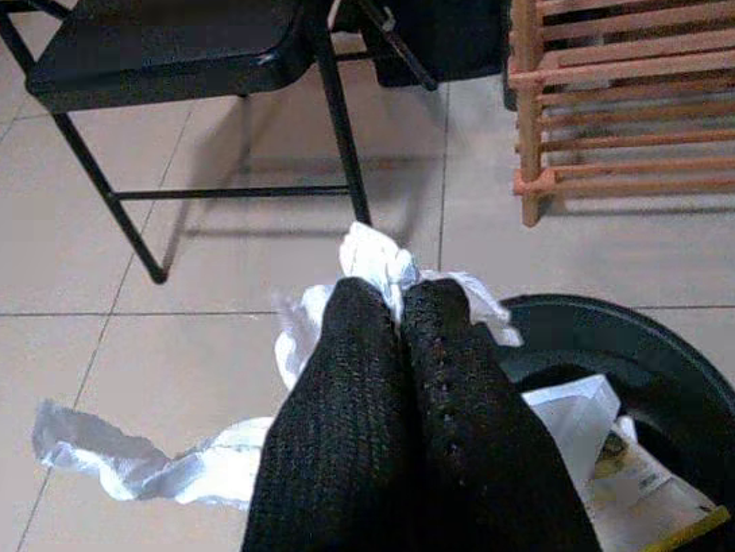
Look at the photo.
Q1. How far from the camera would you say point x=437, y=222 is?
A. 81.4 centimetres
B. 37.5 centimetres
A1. A

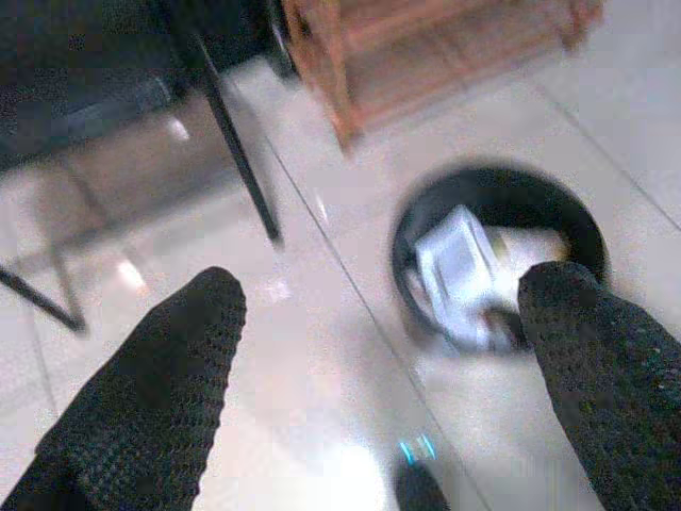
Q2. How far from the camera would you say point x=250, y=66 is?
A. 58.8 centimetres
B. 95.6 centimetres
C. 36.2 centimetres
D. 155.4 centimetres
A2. B

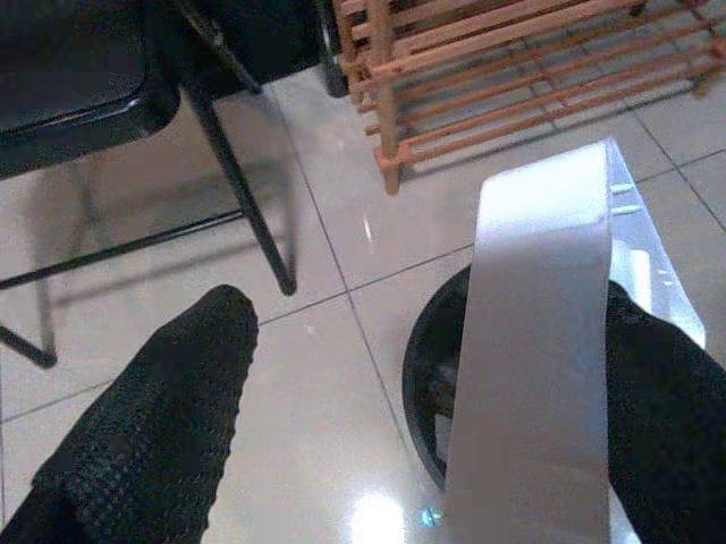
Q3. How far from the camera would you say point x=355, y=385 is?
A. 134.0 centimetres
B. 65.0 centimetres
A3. B

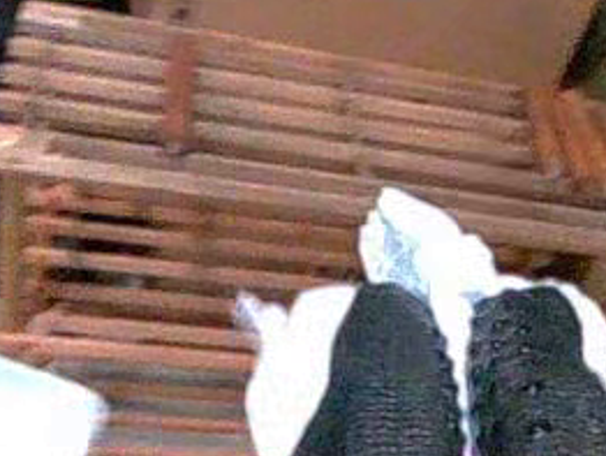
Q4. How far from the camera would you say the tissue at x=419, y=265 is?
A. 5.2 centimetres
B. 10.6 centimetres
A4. B

